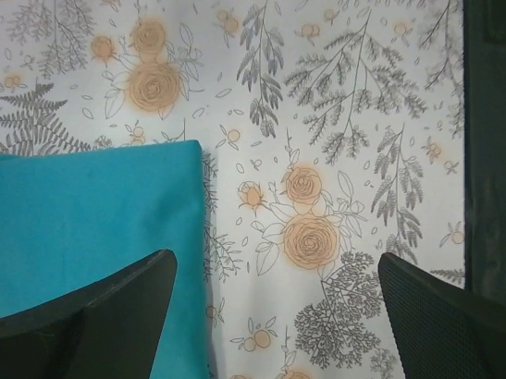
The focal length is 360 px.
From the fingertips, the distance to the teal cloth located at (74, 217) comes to 18 cm.
